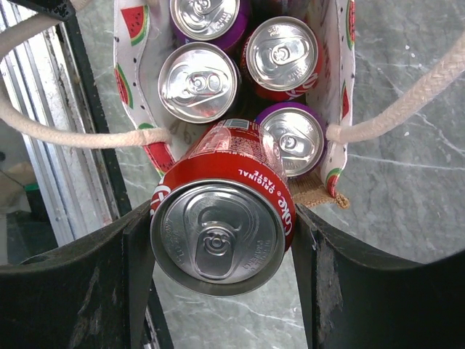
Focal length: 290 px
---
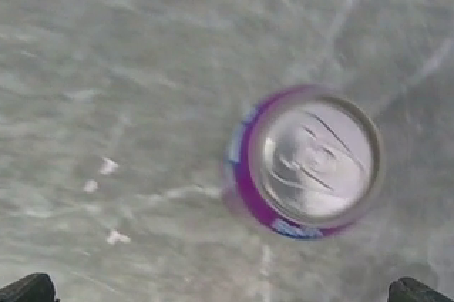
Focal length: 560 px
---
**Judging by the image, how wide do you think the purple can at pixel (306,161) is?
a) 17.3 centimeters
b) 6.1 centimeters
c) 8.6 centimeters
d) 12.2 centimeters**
b) 6.1 centimeters

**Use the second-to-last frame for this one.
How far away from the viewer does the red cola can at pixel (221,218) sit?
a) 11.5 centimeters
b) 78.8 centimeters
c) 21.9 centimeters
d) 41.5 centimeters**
a) 11.5 centimeters

